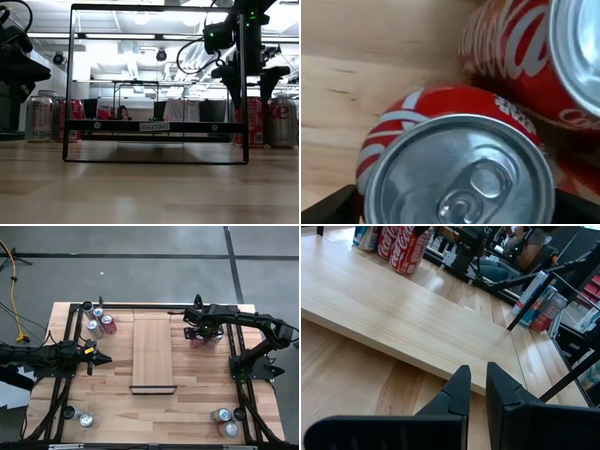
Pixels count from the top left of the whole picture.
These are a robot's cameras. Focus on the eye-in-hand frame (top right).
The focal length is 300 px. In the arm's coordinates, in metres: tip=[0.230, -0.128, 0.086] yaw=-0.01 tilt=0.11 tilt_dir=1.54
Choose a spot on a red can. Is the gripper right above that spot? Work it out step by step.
Red can: at (454, 196)
Spot straight below the gripper: (458, 196)
Error right in the picture ≈ -0.004 m
Error up in the picture ≈ 0.009 m
Picture right, in the arm's axes = (cos(yaw), sin(yaw)) = (cos(-0.01), sin(-0.01)) = (1.000, -0.010)
Picture up, in the arm's axes = (-sin(yaw), cos(yaw)) = (0.010, 1.000)
Move = error right × picture right + error up × picture up = -0.004 × (1.000, -0.010) + 0.009 × (0.010, 1.000) = (-0.004, 0.009) m
Target = tip + move = (0.230, -0.128) + (-0.004, 0.009) = (0.226, -0.119) m
Length of the move = √((-0.004)² + 0.009²) = 0.010 m
Lined up (within 0.02 m)? 0.010 < 0.02, so yes
